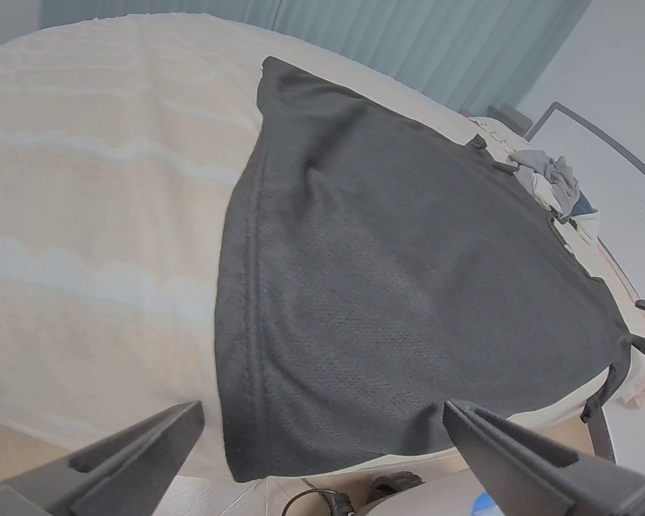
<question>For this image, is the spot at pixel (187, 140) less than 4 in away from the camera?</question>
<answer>no</answer>
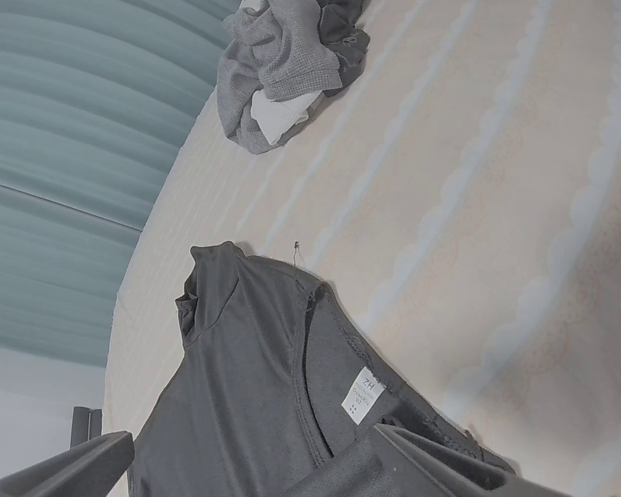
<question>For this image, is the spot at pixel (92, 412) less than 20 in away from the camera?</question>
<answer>no</answer>
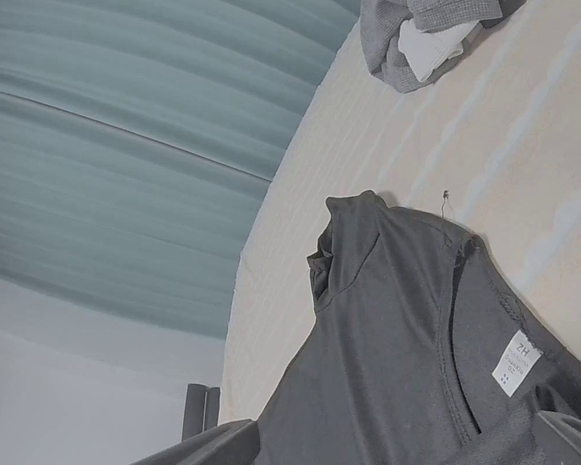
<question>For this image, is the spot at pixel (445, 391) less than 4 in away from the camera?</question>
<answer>no</answer>
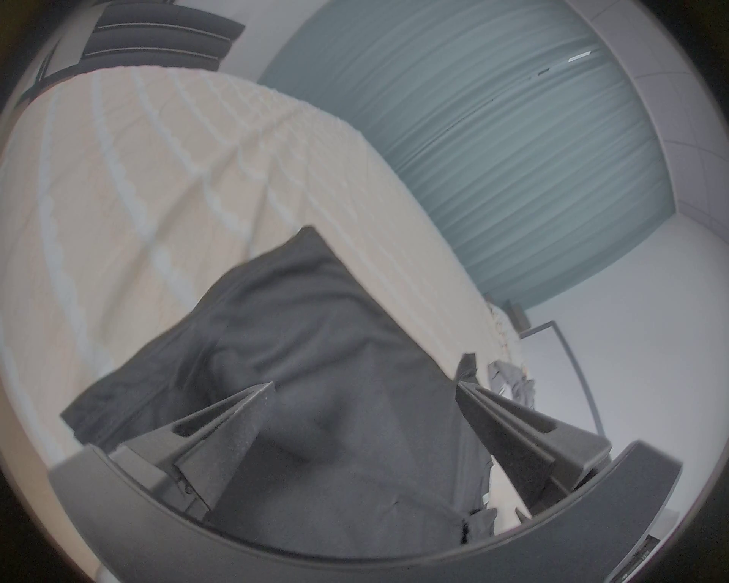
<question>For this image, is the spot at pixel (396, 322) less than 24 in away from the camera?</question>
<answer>yes</answer>
